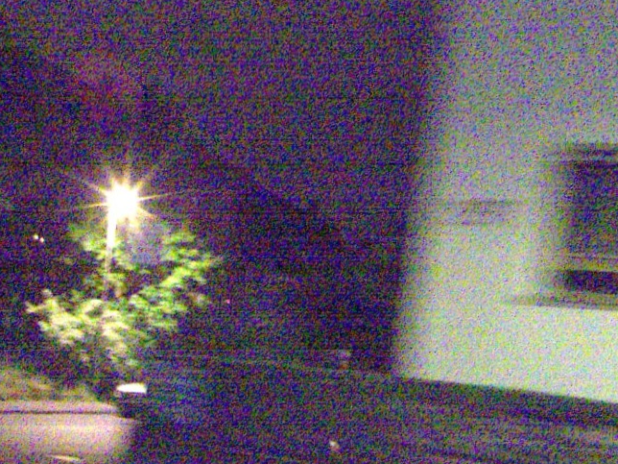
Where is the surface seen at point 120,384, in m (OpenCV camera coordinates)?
(-6.02, 4.65, 29.67)

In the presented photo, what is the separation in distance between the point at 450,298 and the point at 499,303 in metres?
0.48

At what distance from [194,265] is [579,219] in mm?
22523

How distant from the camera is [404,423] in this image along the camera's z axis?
7968mm

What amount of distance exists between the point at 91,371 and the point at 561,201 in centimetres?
2208

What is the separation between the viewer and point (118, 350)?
96.1 ft

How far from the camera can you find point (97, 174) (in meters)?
34.2

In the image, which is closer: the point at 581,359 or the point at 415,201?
the point at 581,359

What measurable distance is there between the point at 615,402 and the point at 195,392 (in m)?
3.97

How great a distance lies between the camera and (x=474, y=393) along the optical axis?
25.4 feet

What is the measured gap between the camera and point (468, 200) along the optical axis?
9.50 meters

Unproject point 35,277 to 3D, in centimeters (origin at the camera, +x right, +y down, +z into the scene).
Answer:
(-959, 151, 3287)

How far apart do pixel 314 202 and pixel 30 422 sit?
48.1 m

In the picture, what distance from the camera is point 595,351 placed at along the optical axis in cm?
876

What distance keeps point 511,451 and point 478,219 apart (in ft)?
8.75

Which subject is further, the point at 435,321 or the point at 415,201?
the point at 415,201

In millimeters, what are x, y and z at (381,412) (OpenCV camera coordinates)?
(617, 1485, 8024)

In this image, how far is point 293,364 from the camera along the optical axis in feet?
34.0

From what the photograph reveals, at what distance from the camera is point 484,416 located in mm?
7686

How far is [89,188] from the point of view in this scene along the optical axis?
112 ft

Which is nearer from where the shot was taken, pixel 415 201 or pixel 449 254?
pixel 449 254

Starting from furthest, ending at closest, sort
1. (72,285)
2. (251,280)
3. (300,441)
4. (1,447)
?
(251,280), (72,285), (1,447), (300,441)

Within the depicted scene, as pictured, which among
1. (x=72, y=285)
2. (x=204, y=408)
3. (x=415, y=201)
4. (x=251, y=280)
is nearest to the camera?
(x=204, y=408)
